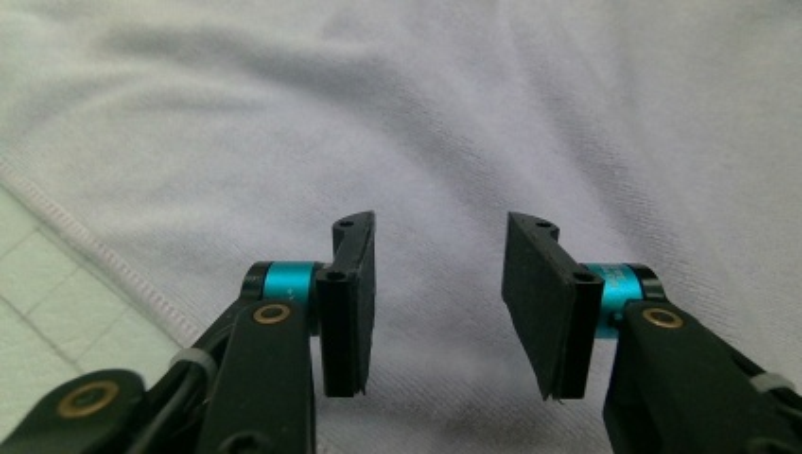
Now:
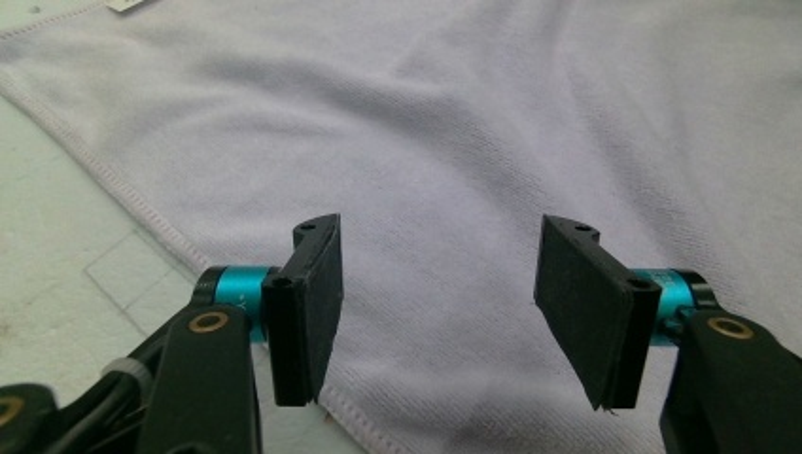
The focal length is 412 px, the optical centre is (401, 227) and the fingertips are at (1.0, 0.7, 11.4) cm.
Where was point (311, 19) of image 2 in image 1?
out of view
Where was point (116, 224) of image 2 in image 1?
[15, 222]
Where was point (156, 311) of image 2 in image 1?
[60, 314]
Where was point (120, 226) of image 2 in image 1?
[20, 224]
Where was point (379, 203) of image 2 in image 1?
[302, 178]
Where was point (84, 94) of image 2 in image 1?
out of view
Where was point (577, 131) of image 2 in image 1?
[519, 85]
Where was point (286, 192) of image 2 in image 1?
[202, 173]
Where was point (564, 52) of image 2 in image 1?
out of view
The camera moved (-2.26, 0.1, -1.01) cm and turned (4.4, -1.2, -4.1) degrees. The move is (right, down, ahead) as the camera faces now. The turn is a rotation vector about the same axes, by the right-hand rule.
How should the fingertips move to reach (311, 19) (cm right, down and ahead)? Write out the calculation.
In image 1: out of view, so can't triangulate
Estimated depth ≈ 22.0 cm
Right of the camera = (x − centre x) × depth ÷ focal length = (311 − 401) × 22.0 ÷ 412 = -4.8 cm
Down from the camera = (y − centre y) × depth ÷ focal length = (19 − 227) × 22.0 ÷ 412 = -11.1 cm
Offset = (right, down, depth) − fingertips = (-4.8, -11.1, 22.0) − (1.0, 0.7, 11.4) = (-5.8, -11.8, 10.6) cm
Between the fingers? no
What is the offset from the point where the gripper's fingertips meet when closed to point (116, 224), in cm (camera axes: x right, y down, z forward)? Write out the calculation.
In image 1: (15, 222)
Lens distortion: small
Corrected for the turn = (15, 222) rotated by (-4.4, 1.2, 4.1) degrees = (31, 227)
Disparity in x = 31 − 116 = -85 px
Pixels from centre = 31 − 401 = -370 px
Depth = (focal length × move right − pixels from centre × move ahead) ÷ disparity = (412 × (-2.26) − (-370) × (-1.01)) ÷ (-85) = (-931.12 − 373.7) ÷ (-85) = -1304.82 ÷ (-85) = 15.4 cm
Right of the camera = (x − centre x) × depth ÷ focal length = (116 − 401) × 15.4 ÷ 412 = -10.7 cm
Down from the camera = (y − centre y) × depth ÷ focal length = (224 − 227) × 15.4 ÷ 412 = -0.1 cm
Offset = (right, down, depth) − fingertips = (-10.7, -0.1, 15.4) − (1.0, 0.7, 11.4) = (-11.7, -0.8, 4.0) cm
Between the fingers? no
